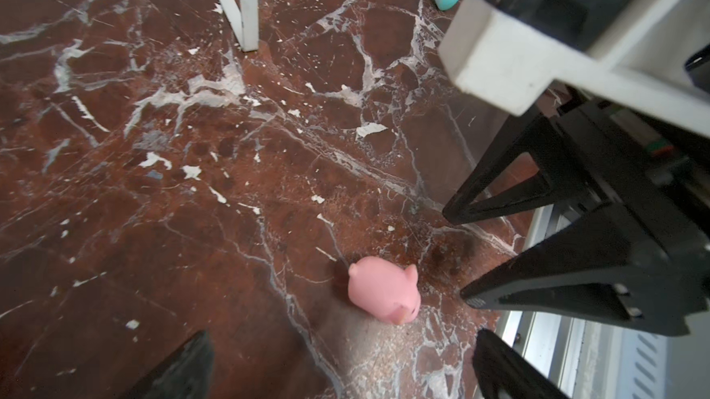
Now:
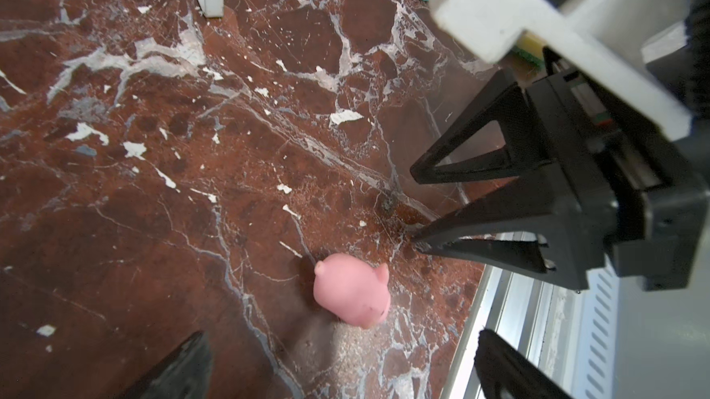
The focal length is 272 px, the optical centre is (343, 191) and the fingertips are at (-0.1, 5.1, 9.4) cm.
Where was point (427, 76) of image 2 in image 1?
[448, 84]
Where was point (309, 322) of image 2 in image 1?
[346, 320]
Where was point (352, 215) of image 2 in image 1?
[381, 221]
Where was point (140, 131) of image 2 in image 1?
[196, 155]
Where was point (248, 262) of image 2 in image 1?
[289, 266]
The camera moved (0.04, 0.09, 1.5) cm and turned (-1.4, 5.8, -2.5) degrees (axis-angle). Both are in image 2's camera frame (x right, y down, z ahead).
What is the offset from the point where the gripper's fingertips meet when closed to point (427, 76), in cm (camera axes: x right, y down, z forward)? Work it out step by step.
Match in image 1: (448, 84)
Lens distortion: small
Without the rotation = (448, 84) rotated by (1.4, -5.8, 2.5) degrees = (423, 84)
Parallax in y = 84 − 76 = 8 px, too small to triangulate
Depth by eye ≈ 25.8 cm
Right of the camera ≈ 8.0 cm
Down from the camera ≈ -10.2 cm
Offset = (right, down, depth) − fingertips = (8.0, -10.2, 25.8) − (-0.1, 5.1, 9.4) = (8.1, -15.3, 16.4) cm
Between the fingers? no
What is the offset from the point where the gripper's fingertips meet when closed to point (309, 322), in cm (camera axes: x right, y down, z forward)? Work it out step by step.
Match in image 1: (346, 320)
Lens distortion: small
Without the rotation = (346, 320) rotated by (1.4, -5.8, 2.5) degrees = (313, 312)
Parallax in y = 312 − 322 = -10 px
Pixels from centre = 312 − 191 = 121 px
Depth = (focal length × move down − pixels from centre × move ahead) ÷ parallax = (272 × 0.09 − 121 × 1.5) ÷ (-10) = (24.48 − 181.5) ÷ (-10) = -157.02 ÷ (-10) = 15.7 cm
Right of the camera ≈ -2.0 cm
Down from the camera ≈ 7.1 cm
Offset = (right, down, depth) − fingertips = (-2.0, 7.1, 15.7) − (-0.1, 5.1, 9.4) = (-1.9, 2.0, 6.3) cm
Between the fingers? no
